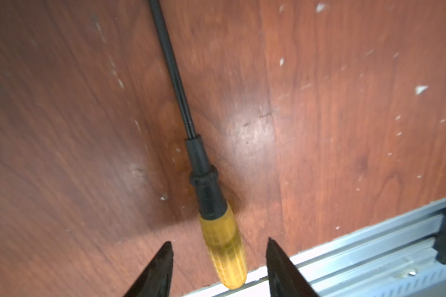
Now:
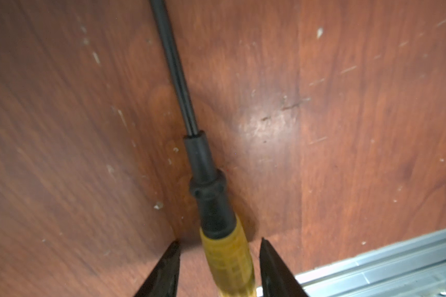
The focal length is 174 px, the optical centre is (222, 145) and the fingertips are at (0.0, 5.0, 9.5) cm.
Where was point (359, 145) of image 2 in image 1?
[322, 144]
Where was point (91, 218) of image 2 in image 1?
[108, 209]
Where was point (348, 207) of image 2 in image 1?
[320, 196]
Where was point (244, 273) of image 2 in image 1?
[235, 248]
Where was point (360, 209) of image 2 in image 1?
[330, 197]
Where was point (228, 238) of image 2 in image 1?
[221, 218]
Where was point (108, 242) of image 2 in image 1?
[122, 231]
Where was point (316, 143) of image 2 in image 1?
[288, 142]
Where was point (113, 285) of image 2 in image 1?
[123, 272]
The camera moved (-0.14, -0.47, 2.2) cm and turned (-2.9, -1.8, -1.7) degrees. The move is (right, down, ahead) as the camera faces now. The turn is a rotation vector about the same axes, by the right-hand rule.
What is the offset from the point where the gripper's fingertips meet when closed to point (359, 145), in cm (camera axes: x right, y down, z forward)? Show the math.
In image 1: (322, 144)
Lens distortion: small
With the camera's turn undone = (322, 144) rotated by (2.9, 1.8, 1.7) degrees = (330, 138)
Shift in x = 330 − 359 = -29 px
Pixels from centre = 330 − 222 = 108 px
Depth = (focal length × move right − pixels from centre × move ahead) / shift = (174 × (-0.14) − 108 × 2.2) / (-29) = (-24.36 − 237.6) / (-29) = -261.96 / (-29) = 9.0 cm
Right of the camera = (x − centre x) × depth / focal length = (359 − 222) × 9.0 / 174 = 7.1 cm
Down from the camera = (y − centre y) × depth / focal length = (145 − 145) × 9.0 / 174 = 0.0 cm
From the fingertips = (right, down, depth) − fingertips = (7.1, 0.0, 9.0) − (0.0, 5.0, 9.5) = (7.1, -5.0, -0.5) cm
Between the fingers? no
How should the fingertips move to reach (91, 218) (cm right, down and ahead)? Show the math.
In image 1: (108, 209)
Lens distortion: small
With the camera's turn undone = (108, 209) rotated by (2.9, 1.8, 1.7) degrees = (116, 195)
Shift in x = 116 − 91 = 25 px
Pixels from centre = 116 − 222 = -106 px
Depth = (focal length × move right − pixels from centre × move ahead) / shift = (174 × (-0.14) − (-106) × 2.2) / 25 = (-24.36 − (-233.2)) / 25 = 208.84 / 25 = 8.4 cm
Right of the camera ≈ -6.3 cm
Down from the camera ≈ 3.3 cm
From the fingertips = (right, down, depth) − fingertips = (-6.3, 3.3, 8.4) − (0.0, 5.0, 9.5) = (-6.3, -1.7, -1.1) cm
Between the fingers? no
